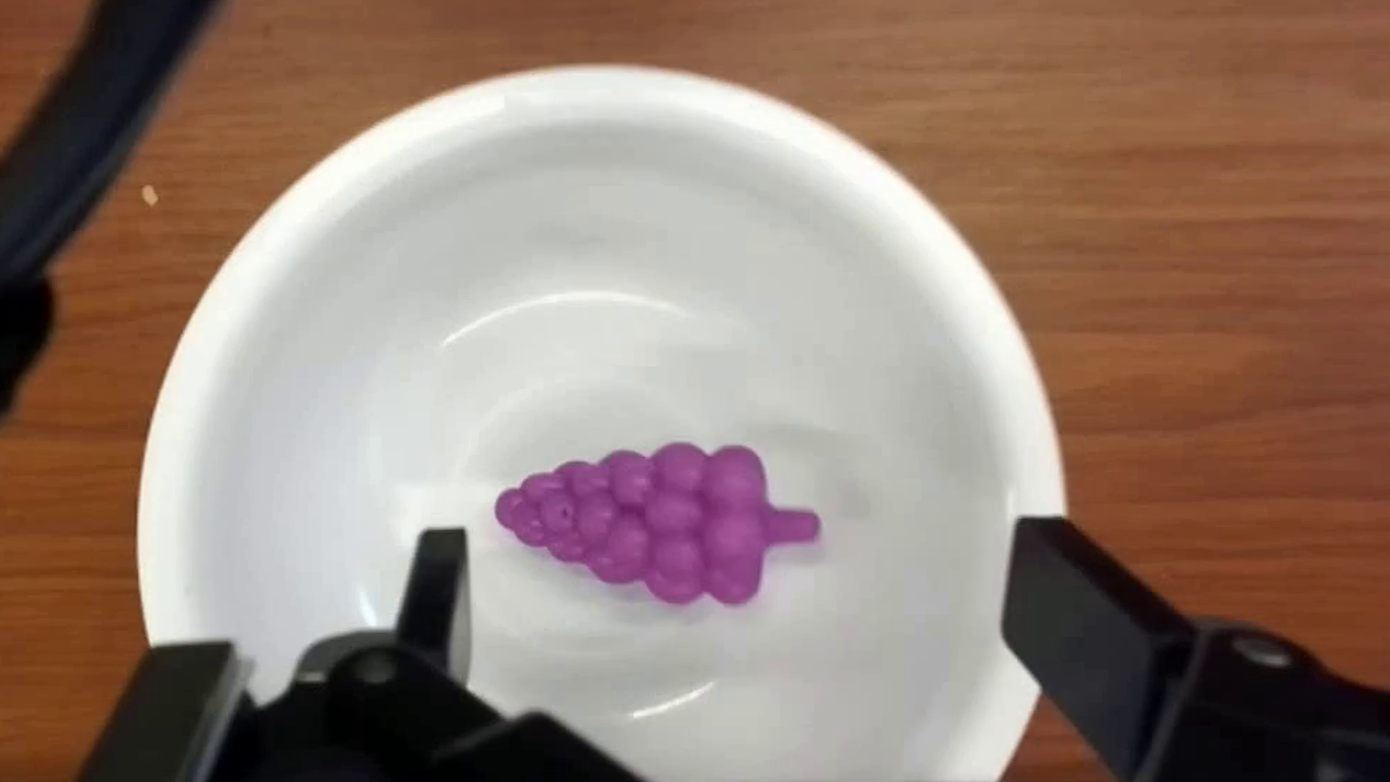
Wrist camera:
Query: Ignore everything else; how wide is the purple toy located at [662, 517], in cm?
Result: ~4.2 centimeters
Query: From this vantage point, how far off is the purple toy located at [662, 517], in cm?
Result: ~28.4 centimeters
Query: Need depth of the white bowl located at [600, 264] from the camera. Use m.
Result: ~0.284 meters
